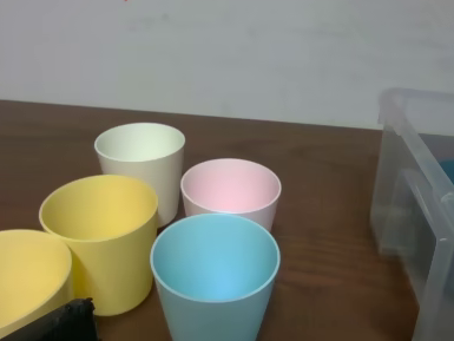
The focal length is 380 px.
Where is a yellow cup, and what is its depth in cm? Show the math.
Position in the image: (97, 211)
Edge pixels: (83, 178), (142, 299)
Apparent size = sqrt((142 - 83)^2 + (299 - 178)^2) = 135 px
True size ≈ 10.6 cm
Distance = focal length * true size / apparent size = 380 * 10.6 / 135 = 29.8 cm
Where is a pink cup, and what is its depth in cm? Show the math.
Position in the image: (228, 185)
Edge pixels: (182, 181), (277, 198)
Apparent size = sqrt((277 - 182)^2 + (198 - 181)^2) = 97 px
True size ≈ 8.5 cm
Distance = focal length * true size / apparent size = 380 * 8.5 / 97 = 33.3 cm
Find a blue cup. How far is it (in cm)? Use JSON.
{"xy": [215, 251], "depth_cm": 27.8}
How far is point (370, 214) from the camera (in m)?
0.405
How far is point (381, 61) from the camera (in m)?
0.550
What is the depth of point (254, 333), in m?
0.251
